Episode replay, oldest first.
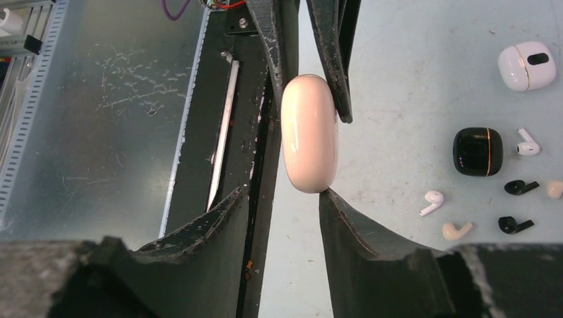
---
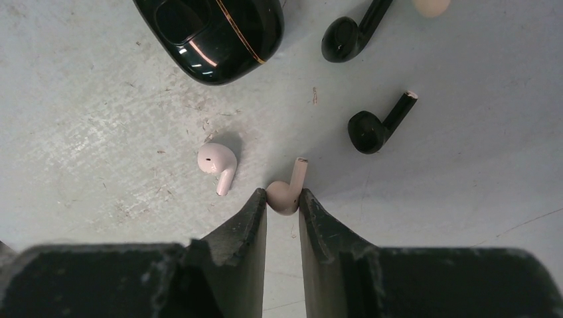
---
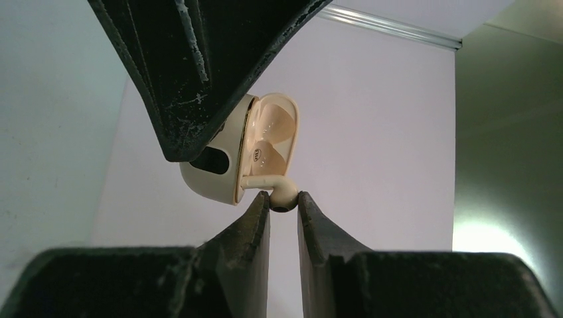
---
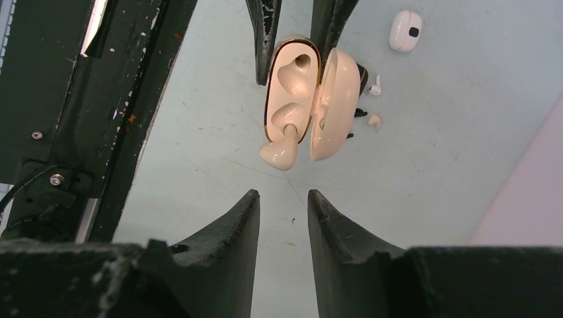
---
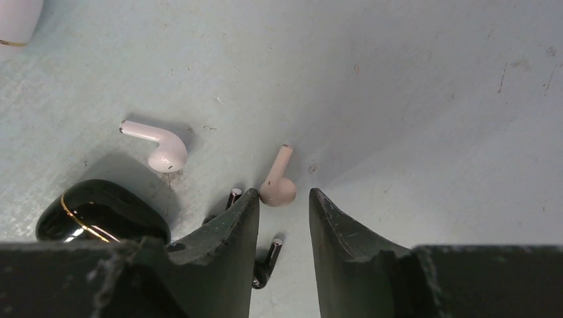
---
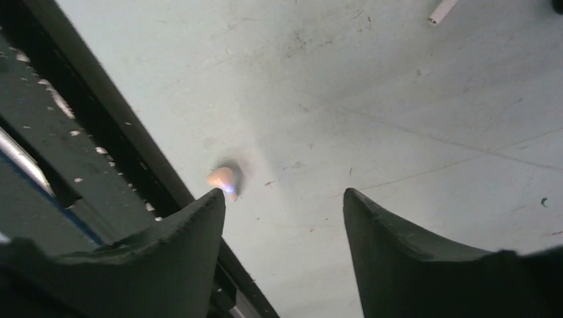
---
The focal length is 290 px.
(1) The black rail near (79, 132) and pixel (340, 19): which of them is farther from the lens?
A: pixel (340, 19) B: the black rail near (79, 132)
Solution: B
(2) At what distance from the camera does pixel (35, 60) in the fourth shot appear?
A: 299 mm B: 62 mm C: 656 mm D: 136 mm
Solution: A
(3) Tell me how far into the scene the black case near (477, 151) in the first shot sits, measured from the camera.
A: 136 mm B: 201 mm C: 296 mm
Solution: C
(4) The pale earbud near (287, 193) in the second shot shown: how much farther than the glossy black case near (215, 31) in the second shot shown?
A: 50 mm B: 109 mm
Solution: A
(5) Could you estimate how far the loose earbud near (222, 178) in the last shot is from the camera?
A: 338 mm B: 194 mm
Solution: B
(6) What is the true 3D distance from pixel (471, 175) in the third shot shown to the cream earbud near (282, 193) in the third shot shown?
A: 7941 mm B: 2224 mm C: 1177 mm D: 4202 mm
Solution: C
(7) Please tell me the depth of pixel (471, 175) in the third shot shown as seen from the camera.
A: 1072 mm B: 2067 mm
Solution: A
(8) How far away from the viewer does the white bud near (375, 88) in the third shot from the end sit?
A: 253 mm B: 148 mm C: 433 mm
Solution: C
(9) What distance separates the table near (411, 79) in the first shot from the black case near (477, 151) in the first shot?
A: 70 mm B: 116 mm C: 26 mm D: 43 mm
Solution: B
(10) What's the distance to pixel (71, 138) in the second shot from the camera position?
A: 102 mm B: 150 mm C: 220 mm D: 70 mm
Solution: B
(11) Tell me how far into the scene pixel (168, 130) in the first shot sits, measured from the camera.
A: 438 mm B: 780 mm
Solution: A
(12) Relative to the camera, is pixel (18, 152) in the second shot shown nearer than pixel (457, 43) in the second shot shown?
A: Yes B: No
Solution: B
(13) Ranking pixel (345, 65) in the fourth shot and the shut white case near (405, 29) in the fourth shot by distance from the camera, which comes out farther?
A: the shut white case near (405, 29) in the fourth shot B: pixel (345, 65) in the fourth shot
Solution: A
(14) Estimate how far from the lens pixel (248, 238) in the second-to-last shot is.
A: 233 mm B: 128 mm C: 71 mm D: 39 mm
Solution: B
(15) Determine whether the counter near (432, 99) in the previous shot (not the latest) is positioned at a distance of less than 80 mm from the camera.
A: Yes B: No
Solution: B
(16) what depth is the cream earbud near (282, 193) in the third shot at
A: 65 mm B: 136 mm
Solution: B
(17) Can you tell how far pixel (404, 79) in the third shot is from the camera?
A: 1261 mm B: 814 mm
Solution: B
